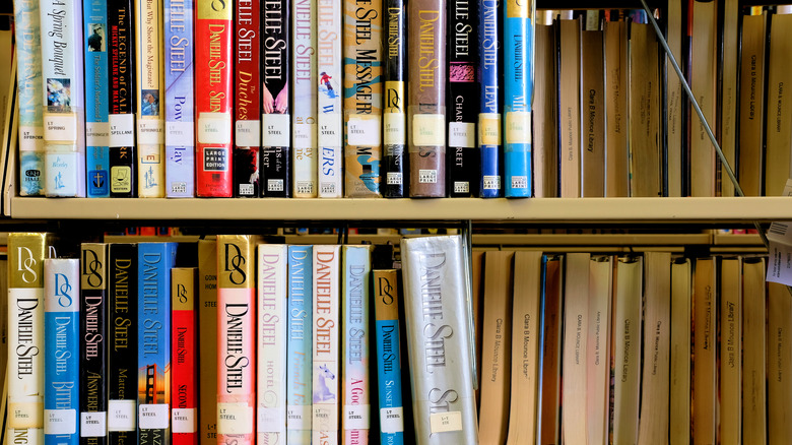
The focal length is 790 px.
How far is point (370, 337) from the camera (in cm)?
79.3
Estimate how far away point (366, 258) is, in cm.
79.0
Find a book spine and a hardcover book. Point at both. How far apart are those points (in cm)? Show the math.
Book spine: at (26, 336), depth ≈ 79.1 cm
Hardcover book: at (122, 342), depth ≈ 79.4 cm
Gap across the image ≈ 9.5 cm
Depth gap = 79.4 - 79.1 = 0.3 cm
Distance = √(gap across the image² + depth gap²) = √(9.5² + 0.3²) = 9.5 cm
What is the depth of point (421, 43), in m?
0.773
